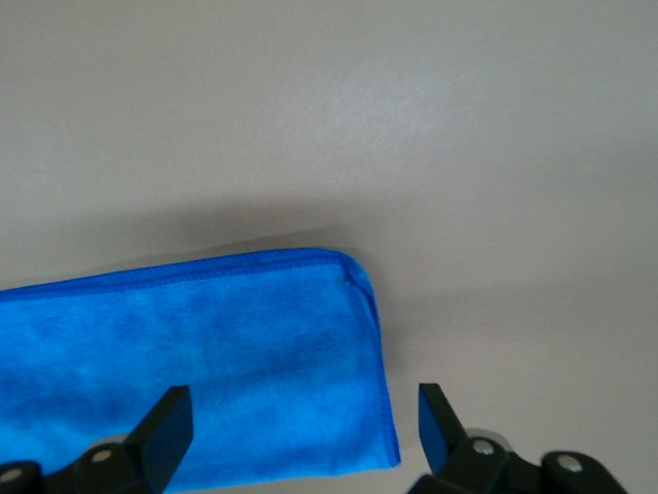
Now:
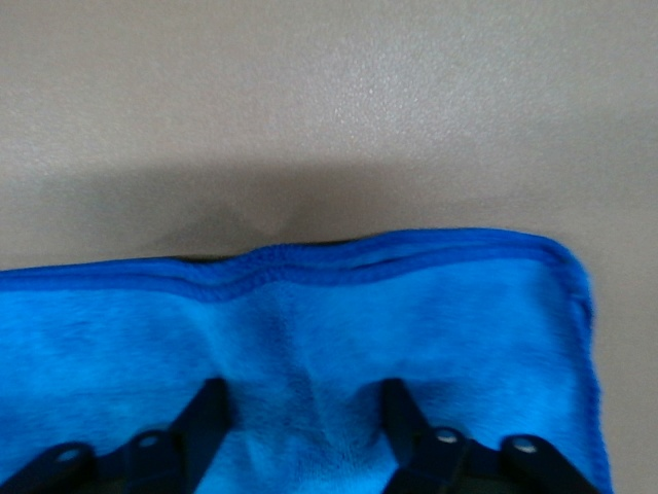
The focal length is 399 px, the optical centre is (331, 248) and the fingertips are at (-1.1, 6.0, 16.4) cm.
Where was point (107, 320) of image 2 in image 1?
[70, 315]
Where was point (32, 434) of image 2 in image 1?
[26, 390]
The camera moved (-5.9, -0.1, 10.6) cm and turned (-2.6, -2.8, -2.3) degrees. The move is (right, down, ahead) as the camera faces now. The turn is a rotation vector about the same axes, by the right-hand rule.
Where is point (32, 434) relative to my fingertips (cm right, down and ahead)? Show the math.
Match in image 1: (26, 390)
Lens distortion: small
Corrected for the turn = (26, 390) rotated by (2.6, 2.8, 2.3) degrees = (55, 354)
Parallax in y = 354 - 434 = -80 px
Pixels from centre = 354 - 248 = 106 px
Depth = (focal length * move down - pixels from centre * move ahead) / parallax = (399 * (-0.1) - 106 * 10.6) / (-80) = (-39.9 - 1123.6) / (-80) = -1163.5 / (-80) = 14.5 cm
Right of the camera = (x - centre x) * depth / focal length = (32 - 331) * 14.5 / 399 = -10.9 cm
Down from the camera = (y - centre y) * depth / focal length = (434 - 248) * 14.5 / 399 = 6.8 cm
From the fingertips = (right, down, depth) - fingertips = (-10.9, 6.8, 14.5) - (-1.1, 6.0, 16.4) = (-9.8, 0.8, -1.9) cm
Between the fingers? no
